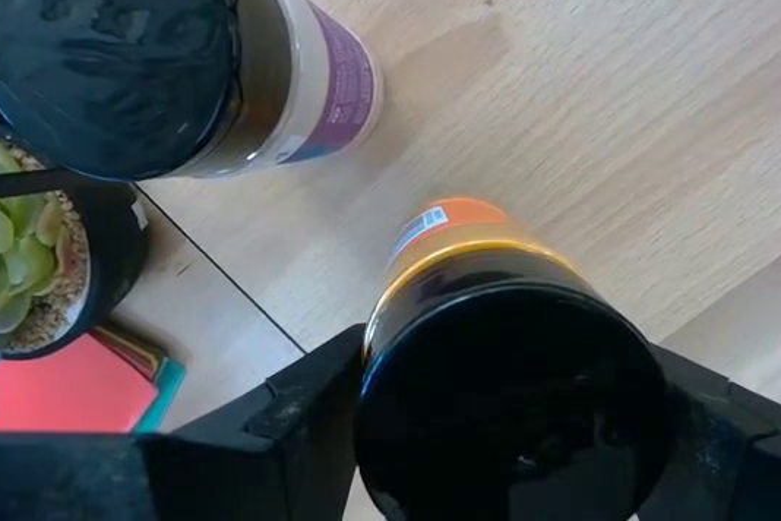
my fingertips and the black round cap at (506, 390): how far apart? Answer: Approx. 3.4 cm.
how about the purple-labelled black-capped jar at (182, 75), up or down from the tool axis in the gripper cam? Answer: Up.
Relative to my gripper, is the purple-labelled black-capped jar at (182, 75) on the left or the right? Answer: Left.
